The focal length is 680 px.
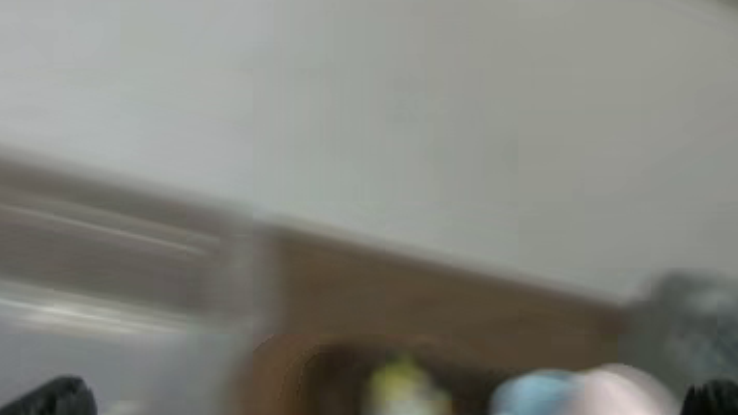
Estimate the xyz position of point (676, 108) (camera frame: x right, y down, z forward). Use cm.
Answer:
(33.3, -10.6, 71.2)

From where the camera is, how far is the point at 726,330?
668 millimetres

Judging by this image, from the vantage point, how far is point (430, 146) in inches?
26.20

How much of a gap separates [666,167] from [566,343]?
0.240 metres

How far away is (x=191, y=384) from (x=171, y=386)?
0.014 metres

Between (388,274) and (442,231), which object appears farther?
(442,231)

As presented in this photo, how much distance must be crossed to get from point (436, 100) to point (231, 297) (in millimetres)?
272

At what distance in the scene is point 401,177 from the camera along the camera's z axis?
674 millimetres

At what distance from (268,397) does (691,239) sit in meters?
0.583

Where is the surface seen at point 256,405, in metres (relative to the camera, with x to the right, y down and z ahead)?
(-0.069, 0.122, 0.422)

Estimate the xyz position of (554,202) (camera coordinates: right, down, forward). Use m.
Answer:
(0.202, -0.006, 0.727)

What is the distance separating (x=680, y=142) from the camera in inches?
28.78

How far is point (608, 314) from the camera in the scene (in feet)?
2.519

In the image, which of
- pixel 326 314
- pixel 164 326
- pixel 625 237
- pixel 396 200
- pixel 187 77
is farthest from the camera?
pixel 625 237

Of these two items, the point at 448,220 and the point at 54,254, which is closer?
the point at 54,254

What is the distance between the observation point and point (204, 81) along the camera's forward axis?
1.941 feet

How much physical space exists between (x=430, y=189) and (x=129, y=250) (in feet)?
0.978

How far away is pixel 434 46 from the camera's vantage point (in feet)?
2.043

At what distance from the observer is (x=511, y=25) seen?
0.630 m

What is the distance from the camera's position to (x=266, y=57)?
0.594 m

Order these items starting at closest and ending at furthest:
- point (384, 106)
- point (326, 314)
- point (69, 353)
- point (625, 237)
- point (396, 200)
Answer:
point (69, 353) < point (326, 314) < point (384, 106) < point (396, 200) < point (625, 237)

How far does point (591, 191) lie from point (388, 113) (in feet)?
0.834

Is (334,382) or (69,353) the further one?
(334,382)
